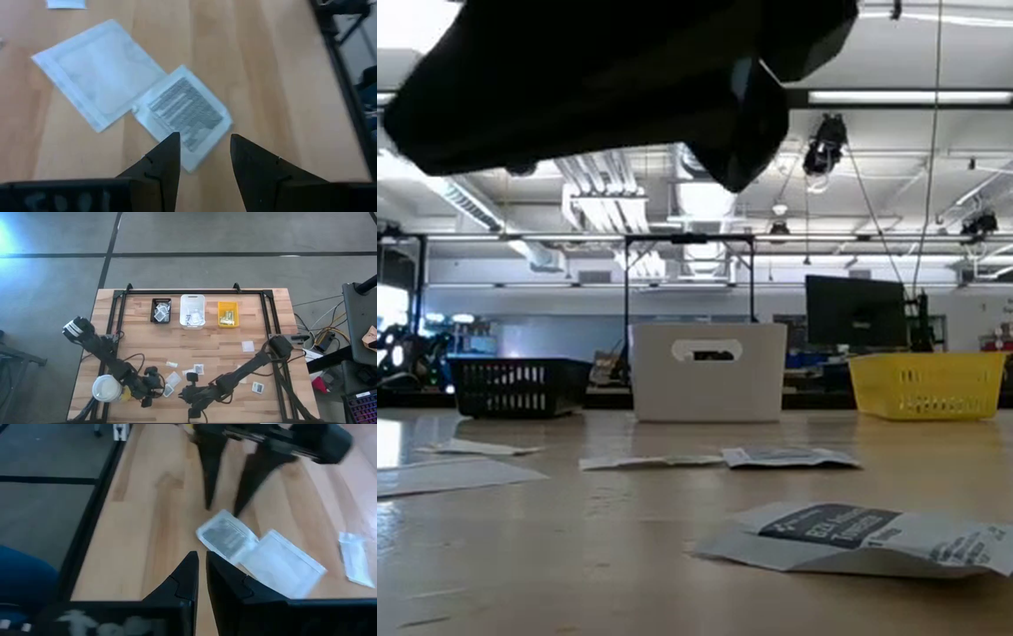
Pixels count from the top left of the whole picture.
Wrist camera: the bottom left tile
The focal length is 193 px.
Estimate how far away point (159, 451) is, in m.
0.292
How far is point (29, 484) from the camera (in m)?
1.361
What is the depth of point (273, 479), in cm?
26.1
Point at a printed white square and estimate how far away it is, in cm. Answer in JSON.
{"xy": [227, 536], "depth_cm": 20.9}
